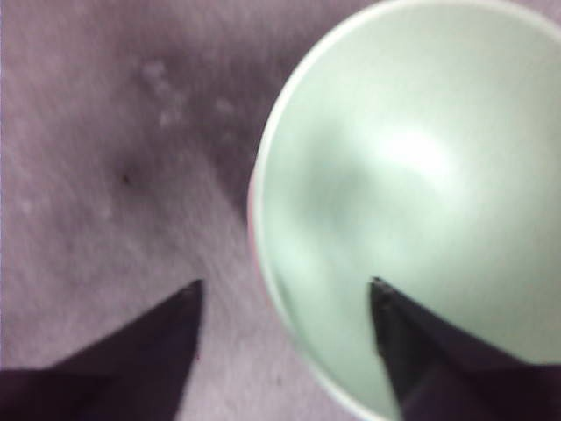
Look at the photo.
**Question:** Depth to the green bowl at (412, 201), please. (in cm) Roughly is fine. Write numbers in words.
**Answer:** Twenty-three centimetres

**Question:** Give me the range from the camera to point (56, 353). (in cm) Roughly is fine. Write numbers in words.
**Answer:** Twenty-two centimetres

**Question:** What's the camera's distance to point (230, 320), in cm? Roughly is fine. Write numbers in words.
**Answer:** Twenty-four centimetres

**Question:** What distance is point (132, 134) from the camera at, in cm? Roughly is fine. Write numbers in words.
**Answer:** Twenty-four centimetres

